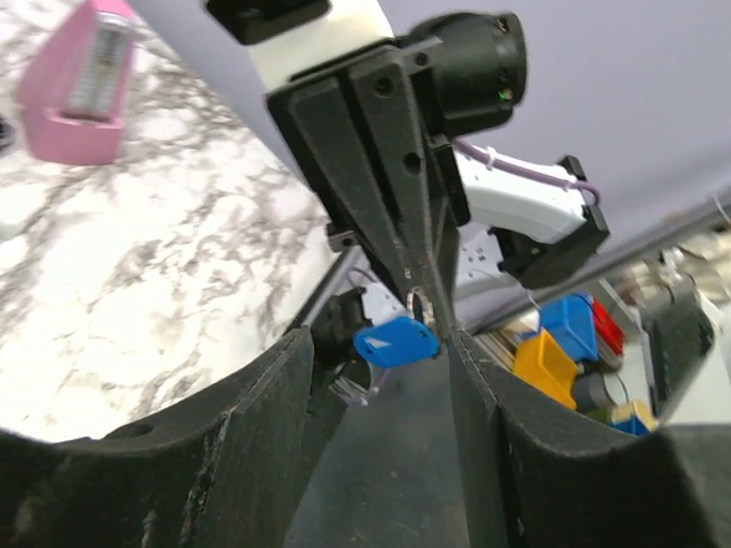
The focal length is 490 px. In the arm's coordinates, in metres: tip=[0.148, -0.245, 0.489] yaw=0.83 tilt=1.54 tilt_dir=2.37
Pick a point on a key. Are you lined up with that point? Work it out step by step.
Key: pixel (395, 344)
Spot straight below the gripper: (36, 542)
Gap right in the picture ≈ 0.033 m
Gap up in the picture ≈ 0.025 m
Picture right, in the arm's axes = (cos(yaw), sin(yaw)) = (cos(0.83), sin(0.83)) = (0.675, 0.738)
Picture up, in the arm's axes = (-sin(yaw), cos(yaw)) = (-0.738, 0.675)
Move = gap right × picture right + gap up × picture up = 0.033 × (0.675, 0.738) + 0.025 × (-0.738, 0.675) = (0.004, 0.041) m
Target = tip + move = (0.148, -0.245) + (0.004, 0.041) = (0.152, -0.204) m
Length of the move = √(0.004² + 0.041²) = 0.041 m
Lined up (within 0.02 m)? 0.041 ≥ 0.02, so no
